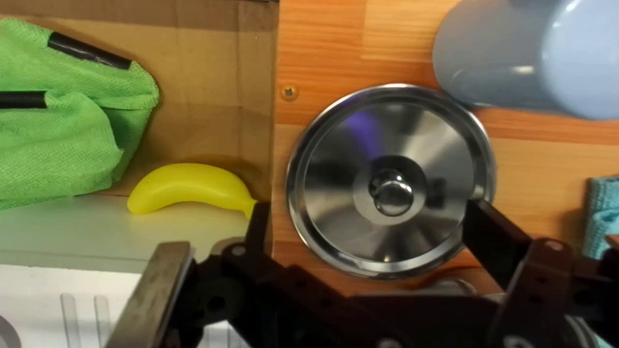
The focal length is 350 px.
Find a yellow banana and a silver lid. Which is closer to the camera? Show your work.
Yellow banana: pixel (191, 185), depth ≈ 26.3 cm
Silver lid: pixel (348, 208), depth ≈ 17.6 cm
Compare the depths: 17.6 < 26.3
Closer to the camera: silver lid
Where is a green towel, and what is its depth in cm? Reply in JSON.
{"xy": [63, 135], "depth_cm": 23.0}
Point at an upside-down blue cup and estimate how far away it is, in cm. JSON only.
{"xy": [497, 57], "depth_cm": 10.7}
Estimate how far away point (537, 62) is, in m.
0.091
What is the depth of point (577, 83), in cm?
9.1
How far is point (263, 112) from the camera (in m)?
0.262
